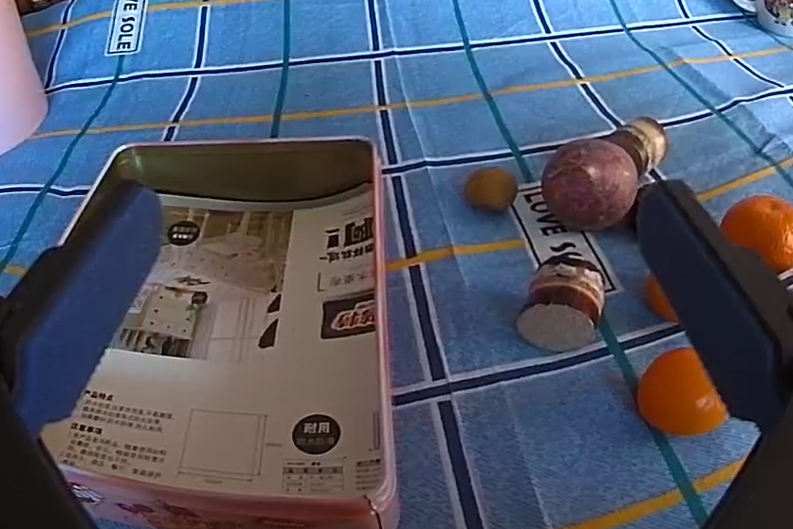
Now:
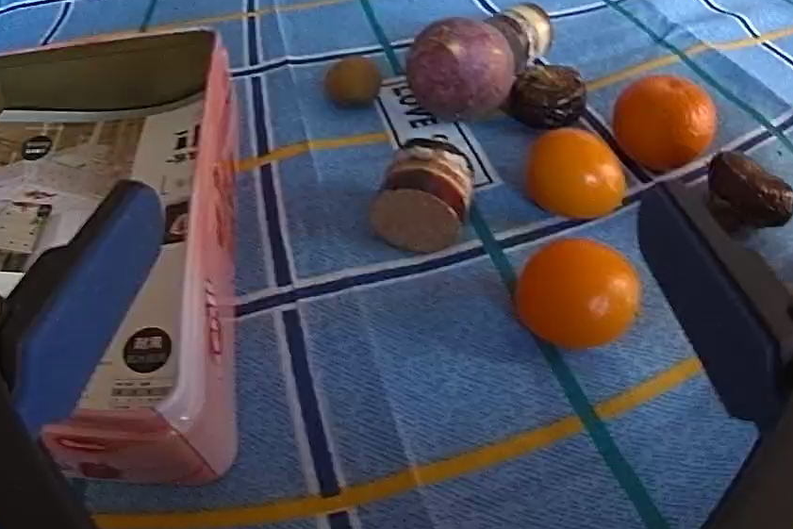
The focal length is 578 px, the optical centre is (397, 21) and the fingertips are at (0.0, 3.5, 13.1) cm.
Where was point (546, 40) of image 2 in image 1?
[661, 152]
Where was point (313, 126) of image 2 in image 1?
[455, 230]
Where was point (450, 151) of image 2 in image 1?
[588, 268]
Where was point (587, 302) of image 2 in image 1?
[695, 400]
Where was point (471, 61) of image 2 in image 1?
[604, 183]
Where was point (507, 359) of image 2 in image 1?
[626, 443]
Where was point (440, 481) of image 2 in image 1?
out of view
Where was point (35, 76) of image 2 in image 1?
[183, 165]
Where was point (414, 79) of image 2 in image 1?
[551, 195]
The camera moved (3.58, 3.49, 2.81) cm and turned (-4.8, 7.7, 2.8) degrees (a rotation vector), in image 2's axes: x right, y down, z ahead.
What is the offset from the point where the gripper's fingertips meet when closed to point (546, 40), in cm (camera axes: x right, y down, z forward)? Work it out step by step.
In image 1: (661, 152)
Lens distortion: too large to triangulate
Estimated depth: about 30.8 cm
Right of the camera: about 8.1 cm
Down from the camera: about 1.0 cm
From the fingertips = (right, down, depth) - fingertips = (8.1, 1.0, 30.8) - (0.0, 3.5, 13.1) = (8.1, -2.5, 17.7) cm
Between the fingers? no
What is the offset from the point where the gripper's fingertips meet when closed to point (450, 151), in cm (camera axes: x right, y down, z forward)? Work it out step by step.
In image 1: (588, 268)
Lens distortion: too large to triangulate
Estimated depth: about 20.8 cm
Right of the camera = (x - centre x) * depth / focal length = (450 - 397) * 20.8 / 578 = 1.9 cm
Down from the camera = (y - centre y) * depth / focal length = (151 - 21) * 20.8 / 578 = 4.7 cm
From the fingertips = (right, down, depth) - fingertips = (1.9, 4.7, 20.8) - (0.0, 3.5, 13.1) = (1.9, 1.2, 7.7) cm
Between the fingers? no
